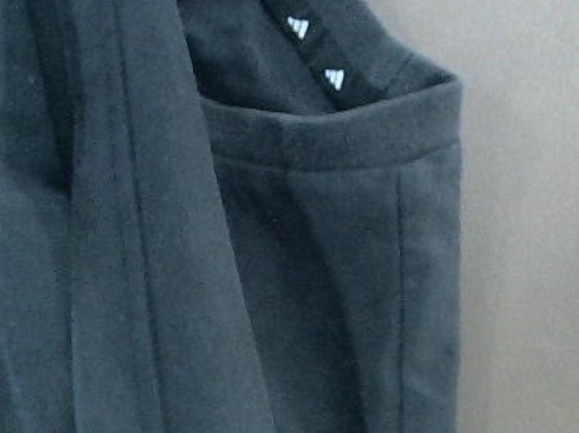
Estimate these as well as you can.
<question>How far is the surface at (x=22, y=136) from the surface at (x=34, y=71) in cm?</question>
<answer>about 1.9 centimetres</answer>
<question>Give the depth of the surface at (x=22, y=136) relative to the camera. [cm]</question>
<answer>about 19.6 centimetres</answer>
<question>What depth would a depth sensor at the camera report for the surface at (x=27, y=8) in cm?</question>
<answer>about 20.2 centimetres</answer>
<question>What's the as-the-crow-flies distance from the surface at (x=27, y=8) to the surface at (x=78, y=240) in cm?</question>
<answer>about 6.9 centimetres</answer>
